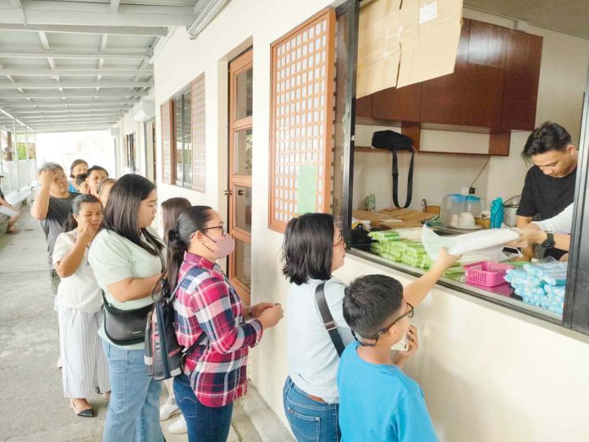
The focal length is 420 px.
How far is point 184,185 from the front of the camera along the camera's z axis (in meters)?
4.76

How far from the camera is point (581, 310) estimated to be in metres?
1.01

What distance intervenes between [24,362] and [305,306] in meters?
2.81

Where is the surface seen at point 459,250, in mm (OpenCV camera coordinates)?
(515, 91, 1305)

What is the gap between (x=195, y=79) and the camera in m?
3.89

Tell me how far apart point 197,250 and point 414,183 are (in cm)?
218

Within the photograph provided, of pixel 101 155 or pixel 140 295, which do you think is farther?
pixel 101 155

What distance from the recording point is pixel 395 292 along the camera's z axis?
111 cm

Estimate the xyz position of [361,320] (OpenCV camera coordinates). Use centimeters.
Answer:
(18, 26, 110)

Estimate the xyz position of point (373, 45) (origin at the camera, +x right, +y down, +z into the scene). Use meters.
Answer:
(0.34, -0.76, 1.80)

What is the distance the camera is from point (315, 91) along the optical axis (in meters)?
1.97

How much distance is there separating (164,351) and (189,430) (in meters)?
0.34

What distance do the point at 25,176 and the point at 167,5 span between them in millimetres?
14477

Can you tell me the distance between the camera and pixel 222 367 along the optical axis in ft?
4.93

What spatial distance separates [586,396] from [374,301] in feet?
1.72

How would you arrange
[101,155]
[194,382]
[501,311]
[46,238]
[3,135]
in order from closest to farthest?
[501,311] < [194,382] < [46,238] < [3,135] < [101,155]

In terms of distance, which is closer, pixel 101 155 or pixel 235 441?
pixel 235 441

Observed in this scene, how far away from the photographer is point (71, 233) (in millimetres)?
2223

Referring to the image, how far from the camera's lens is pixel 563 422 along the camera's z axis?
40.4 inches

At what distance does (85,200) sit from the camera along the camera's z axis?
2186 mm

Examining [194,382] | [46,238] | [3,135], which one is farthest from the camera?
[3,135]

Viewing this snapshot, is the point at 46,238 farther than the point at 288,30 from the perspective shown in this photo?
Yes

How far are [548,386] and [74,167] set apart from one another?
408cm
